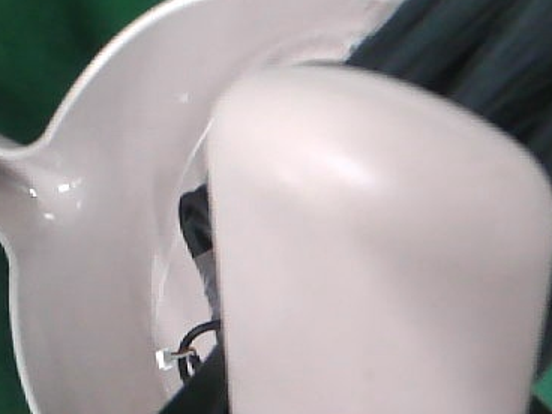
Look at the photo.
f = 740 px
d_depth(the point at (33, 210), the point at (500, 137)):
19.6 cm
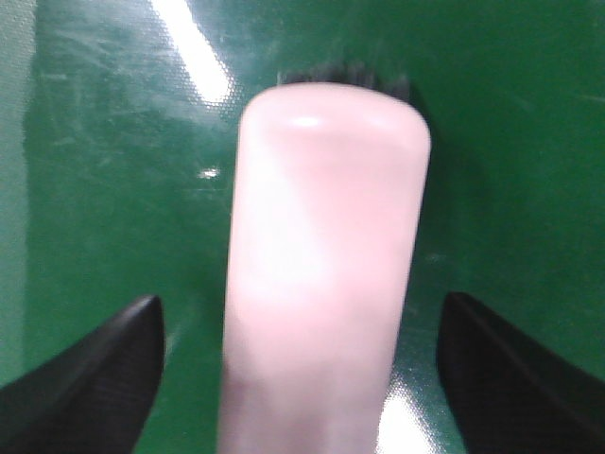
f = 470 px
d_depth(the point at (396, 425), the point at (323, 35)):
3.7 cm
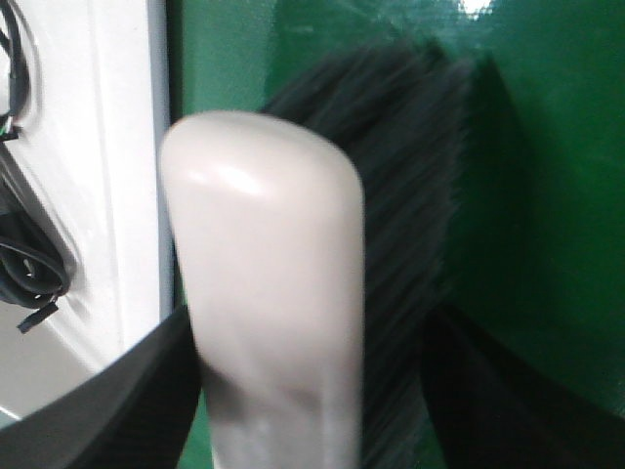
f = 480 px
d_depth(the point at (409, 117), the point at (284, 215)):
3.4 cm
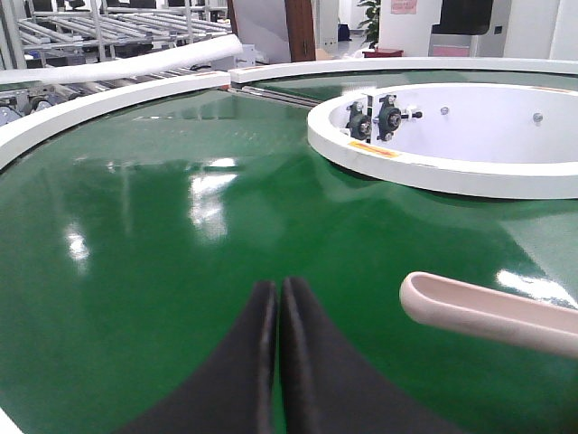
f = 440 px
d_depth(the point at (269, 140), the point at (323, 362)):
74.0 cm
